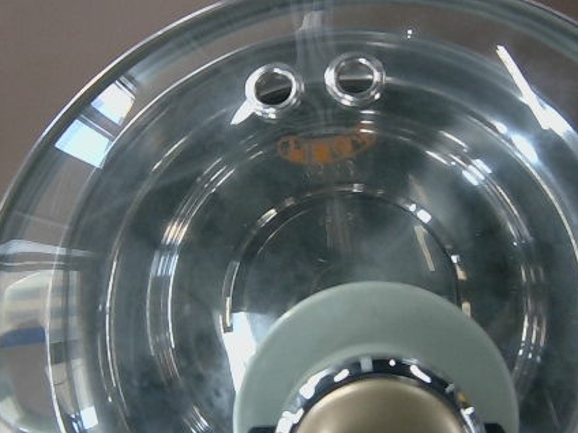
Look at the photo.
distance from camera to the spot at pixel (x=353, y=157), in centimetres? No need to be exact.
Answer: 21
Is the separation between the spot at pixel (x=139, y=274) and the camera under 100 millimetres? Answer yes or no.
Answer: no
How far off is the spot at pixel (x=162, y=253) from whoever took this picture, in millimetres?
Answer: 215
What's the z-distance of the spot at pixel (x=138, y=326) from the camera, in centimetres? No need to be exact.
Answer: 21
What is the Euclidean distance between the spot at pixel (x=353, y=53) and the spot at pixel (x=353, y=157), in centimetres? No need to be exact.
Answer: 4
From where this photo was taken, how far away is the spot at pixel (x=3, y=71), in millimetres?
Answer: 405
